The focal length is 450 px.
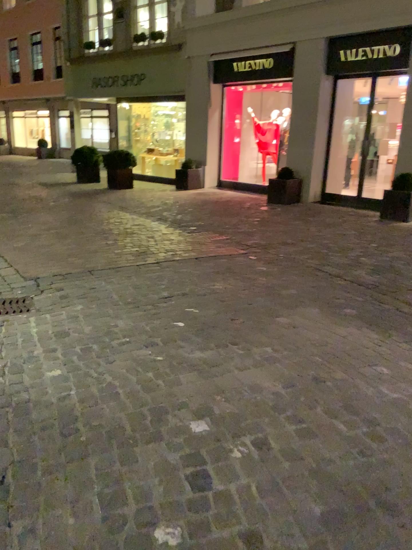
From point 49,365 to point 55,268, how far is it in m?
1.97

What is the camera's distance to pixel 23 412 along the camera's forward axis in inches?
85.3

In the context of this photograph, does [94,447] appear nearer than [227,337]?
Yes

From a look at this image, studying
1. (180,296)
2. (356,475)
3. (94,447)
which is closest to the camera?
(356,475)

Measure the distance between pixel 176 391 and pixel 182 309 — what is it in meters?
1.15

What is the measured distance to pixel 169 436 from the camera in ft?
6.59

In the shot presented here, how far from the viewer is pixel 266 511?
1610 millimetres

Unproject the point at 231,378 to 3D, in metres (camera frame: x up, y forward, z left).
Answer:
(-0.60, 2.49, -0.15)

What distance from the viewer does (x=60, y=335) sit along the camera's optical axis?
2.99 meters

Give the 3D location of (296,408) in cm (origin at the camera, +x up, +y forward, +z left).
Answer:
(-68, 222, -44)

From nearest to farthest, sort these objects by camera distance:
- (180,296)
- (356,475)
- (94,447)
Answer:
(356,475) < (94,447) < (180,296)

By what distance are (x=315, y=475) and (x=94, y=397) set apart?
1.13 meters

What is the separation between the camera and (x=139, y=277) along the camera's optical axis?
165 inches

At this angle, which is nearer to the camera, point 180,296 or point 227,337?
point 227,337

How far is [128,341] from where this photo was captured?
9.53 feet

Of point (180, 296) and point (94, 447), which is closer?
point (94, 447)

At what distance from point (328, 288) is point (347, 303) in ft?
1.25

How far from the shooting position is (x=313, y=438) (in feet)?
6.54

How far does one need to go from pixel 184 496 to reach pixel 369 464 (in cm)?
76

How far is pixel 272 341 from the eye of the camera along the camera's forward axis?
2.96 metres

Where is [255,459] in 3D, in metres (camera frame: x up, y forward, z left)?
(-0.78, 1.86, -0.21)

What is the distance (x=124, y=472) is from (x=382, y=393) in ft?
4.60

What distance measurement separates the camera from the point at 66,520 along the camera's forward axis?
61.6 inches
